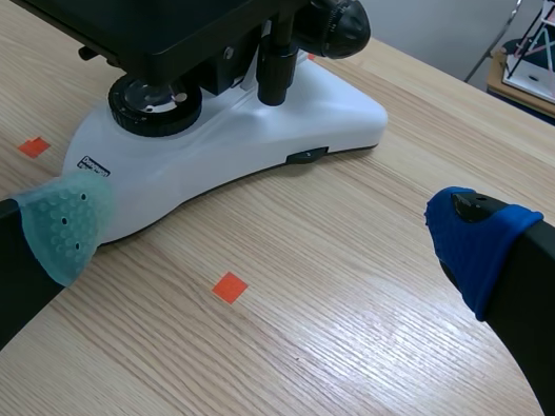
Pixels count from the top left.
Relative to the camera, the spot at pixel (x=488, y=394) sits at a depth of 28.8 cm.
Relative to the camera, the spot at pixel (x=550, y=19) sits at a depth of 89.3 cm.
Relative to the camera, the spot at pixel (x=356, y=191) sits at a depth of 37.9 cm.
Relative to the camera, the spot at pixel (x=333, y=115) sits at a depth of 35.8 cm.
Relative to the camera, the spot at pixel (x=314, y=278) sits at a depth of 32.5 cm.
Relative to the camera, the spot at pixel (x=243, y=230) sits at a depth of 34.2 cm.
